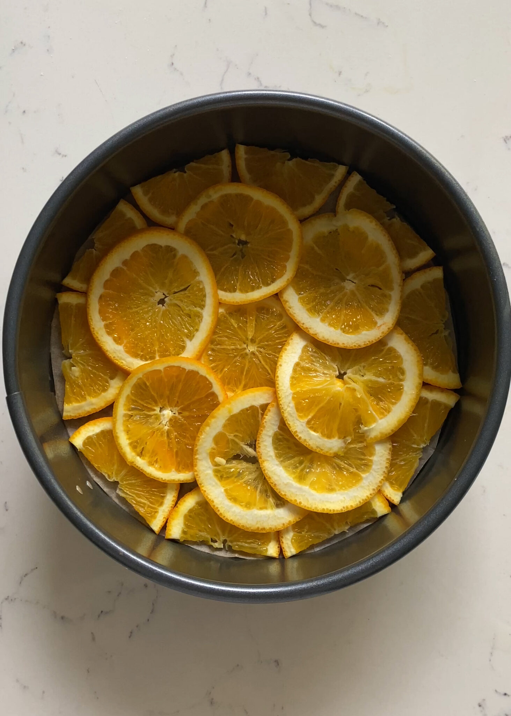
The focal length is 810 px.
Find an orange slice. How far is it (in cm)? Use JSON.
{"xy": [153, 299], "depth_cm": 40.8}
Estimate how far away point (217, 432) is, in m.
0.395
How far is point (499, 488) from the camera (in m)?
0.415
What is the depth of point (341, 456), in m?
0.401
